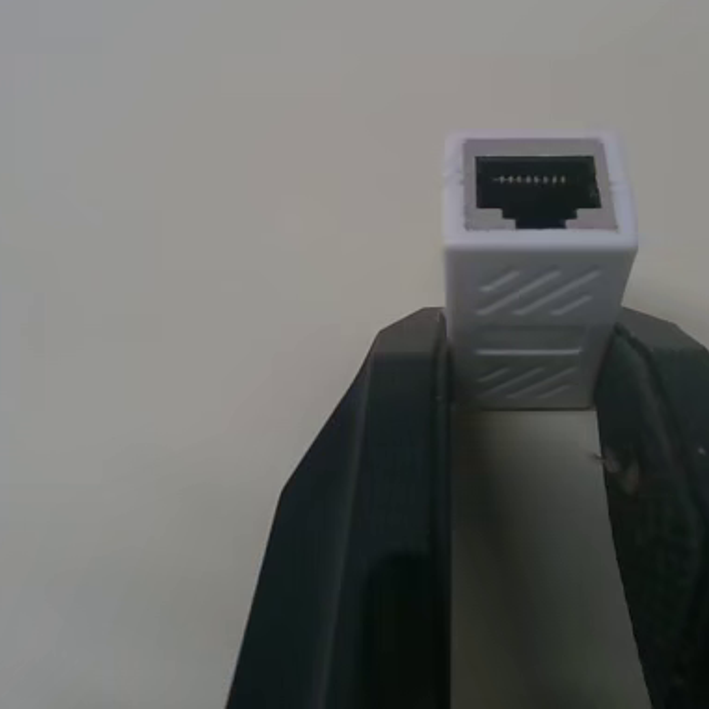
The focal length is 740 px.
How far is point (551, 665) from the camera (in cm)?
7.7
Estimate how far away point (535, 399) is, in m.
0.094
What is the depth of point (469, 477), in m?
0.092
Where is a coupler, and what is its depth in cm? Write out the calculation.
Position in the image: (535, 265)
Opposite edges: (445, 270), (629, 270)
Apparent span = 629 - 445 = 184 px
Physical span ~ 1.9 cm
Depth = focal length * physical span / apparent span = 740 * 1.9 / 184 = 7.6 cm
